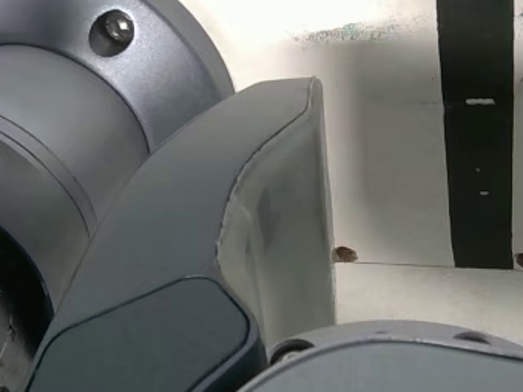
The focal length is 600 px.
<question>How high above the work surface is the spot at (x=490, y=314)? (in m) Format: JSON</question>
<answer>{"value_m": 0.000}</answer>
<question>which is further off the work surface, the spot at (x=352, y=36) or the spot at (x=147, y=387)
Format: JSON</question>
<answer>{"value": "spot at (x=147, y=387)"}</answer>
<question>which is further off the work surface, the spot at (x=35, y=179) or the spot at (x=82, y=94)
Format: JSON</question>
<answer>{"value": "spot at (x=35, y=179)"}</answer>
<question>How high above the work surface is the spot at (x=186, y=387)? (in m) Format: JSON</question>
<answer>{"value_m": 0.122}</answer>
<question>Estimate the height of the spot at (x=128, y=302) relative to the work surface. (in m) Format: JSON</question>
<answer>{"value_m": 0.112}</answer>
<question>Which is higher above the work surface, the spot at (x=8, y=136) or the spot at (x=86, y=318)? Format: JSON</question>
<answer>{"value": "spot at (x=86, y=318)"}</answer>
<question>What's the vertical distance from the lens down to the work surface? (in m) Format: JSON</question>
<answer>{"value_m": 0.155}</answer>
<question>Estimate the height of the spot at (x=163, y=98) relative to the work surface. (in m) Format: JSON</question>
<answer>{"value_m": 0.018}</answer>
